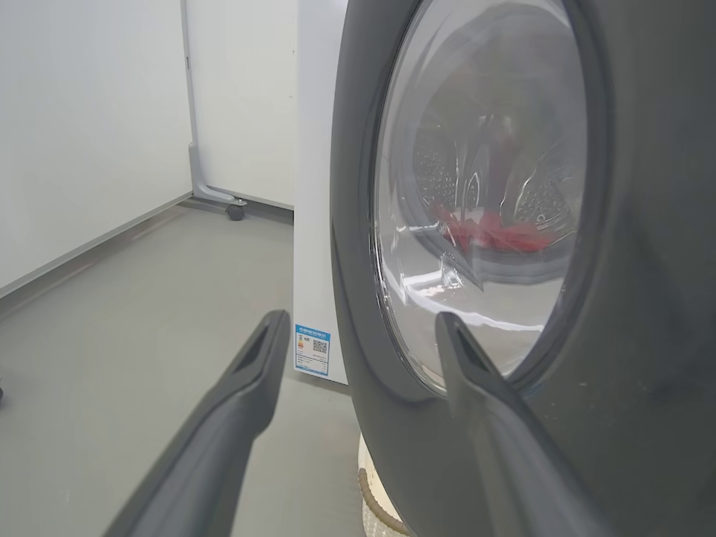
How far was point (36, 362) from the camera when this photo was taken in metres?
0.614

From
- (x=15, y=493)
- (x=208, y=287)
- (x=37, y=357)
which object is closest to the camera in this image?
(x=15, y=493)

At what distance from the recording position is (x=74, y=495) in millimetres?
458

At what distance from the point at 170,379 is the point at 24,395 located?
0.207 meters

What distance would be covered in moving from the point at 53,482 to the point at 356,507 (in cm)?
39.2

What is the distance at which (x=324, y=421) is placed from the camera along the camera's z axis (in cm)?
60.7

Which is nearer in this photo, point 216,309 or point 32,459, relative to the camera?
point 32,459

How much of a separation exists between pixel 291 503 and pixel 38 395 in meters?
0.427

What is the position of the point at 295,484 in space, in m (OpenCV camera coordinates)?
(-0.086, 0.300, 0.515)

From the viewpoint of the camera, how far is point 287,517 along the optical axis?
47.8 centimetres

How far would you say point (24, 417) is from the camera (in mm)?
531

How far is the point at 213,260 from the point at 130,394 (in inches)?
16.12

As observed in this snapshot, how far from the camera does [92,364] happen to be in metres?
0.628

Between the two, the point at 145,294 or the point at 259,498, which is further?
the point at 145,294

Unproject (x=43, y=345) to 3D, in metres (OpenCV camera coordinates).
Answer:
(-0.554, 0.136, 0.645)

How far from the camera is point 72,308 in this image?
2.405ft

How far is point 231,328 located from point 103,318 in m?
0.247

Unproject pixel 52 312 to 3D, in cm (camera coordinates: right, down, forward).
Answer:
(-59.5, 8.5, 71.5)

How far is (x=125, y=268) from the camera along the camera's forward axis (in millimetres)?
861

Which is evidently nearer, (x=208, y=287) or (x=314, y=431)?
(x=314, y=431)

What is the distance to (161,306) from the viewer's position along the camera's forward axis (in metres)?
0.775

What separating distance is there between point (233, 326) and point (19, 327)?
381 millimetres

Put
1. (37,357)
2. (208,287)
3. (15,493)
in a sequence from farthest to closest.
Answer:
(208,287), (37,357), (15,493)
